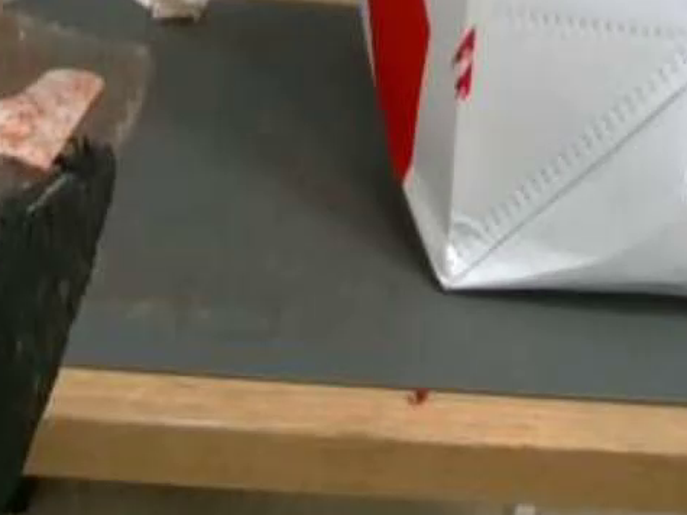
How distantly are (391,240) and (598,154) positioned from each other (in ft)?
0.334

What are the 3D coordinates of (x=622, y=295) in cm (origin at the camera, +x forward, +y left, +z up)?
(31.8, -12.6, -1.3)

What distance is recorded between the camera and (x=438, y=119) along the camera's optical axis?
298 mm

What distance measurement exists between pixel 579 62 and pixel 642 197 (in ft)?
0.172

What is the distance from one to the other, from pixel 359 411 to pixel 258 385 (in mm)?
39

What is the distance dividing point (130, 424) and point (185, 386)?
0.85 inches

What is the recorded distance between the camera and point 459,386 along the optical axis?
27.2cm

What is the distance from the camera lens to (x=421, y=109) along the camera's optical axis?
0.309 meters

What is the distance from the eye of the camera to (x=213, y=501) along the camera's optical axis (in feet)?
4.027

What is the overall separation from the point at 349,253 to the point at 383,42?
7.6cm

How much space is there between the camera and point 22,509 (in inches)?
46.80

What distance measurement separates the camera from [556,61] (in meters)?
0.275

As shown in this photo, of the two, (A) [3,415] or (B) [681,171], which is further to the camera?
(B) [681,171]

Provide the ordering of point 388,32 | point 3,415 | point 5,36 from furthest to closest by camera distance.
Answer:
1. point 5,36
2. point 388,32
3. point 3,415

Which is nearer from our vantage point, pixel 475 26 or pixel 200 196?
pixel 475 26

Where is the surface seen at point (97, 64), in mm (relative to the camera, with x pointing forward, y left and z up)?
(461, 163, 97)

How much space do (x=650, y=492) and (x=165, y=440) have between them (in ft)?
0.579

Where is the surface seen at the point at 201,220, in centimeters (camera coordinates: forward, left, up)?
(34.5, 6.9, 1.4)

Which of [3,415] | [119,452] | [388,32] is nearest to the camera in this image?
[3,415]

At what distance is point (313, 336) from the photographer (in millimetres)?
289

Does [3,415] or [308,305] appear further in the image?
[308,305]

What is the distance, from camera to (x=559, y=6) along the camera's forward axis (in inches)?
10.54

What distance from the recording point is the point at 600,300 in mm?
315
